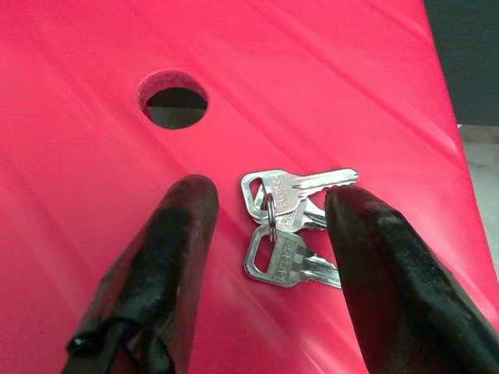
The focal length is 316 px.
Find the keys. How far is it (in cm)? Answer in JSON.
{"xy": [290, 227], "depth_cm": 11.4}
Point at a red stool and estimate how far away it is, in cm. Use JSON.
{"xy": [327, 86], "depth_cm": 13.9}
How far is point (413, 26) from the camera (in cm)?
15.7
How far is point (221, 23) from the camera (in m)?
0.153
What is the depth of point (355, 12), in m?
0.159
